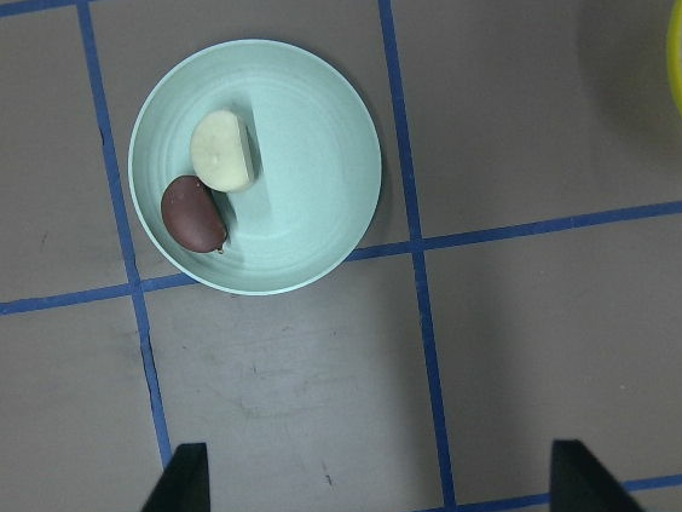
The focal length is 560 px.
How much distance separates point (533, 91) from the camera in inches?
17.97

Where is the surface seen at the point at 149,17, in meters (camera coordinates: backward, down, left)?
(-0.449, -0.193, 0.155)

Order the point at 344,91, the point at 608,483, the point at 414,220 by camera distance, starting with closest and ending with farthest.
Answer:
the point at 608,483 < the point at 344,91 < the point at 414,220

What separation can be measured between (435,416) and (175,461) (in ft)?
1.27

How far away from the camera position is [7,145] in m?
0.46

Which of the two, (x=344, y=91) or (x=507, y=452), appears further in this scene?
(x=507, y=452)

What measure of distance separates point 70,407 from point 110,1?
0.34 m

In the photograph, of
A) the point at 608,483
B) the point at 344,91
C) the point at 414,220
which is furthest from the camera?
the point at 414,220

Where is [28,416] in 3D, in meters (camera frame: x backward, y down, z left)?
(-0.490, 0.142, 0.276)

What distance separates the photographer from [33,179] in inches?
18.30

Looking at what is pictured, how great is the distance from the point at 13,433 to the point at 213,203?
0.28 metres

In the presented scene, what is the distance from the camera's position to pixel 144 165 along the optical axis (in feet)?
1.46

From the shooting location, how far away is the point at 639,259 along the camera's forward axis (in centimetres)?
47.2

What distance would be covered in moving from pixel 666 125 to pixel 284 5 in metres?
0.33

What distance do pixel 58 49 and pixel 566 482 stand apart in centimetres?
48.1

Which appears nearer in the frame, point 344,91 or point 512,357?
point 344,91

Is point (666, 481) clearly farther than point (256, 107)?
Yes

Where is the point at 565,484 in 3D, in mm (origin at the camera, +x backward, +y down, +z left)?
(-138, 56, -55)

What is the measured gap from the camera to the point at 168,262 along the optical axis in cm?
47.3

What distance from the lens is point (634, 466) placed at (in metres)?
0.49

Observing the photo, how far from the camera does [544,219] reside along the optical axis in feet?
1.54

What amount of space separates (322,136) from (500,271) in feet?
0.61

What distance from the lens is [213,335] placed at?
0.48 meters
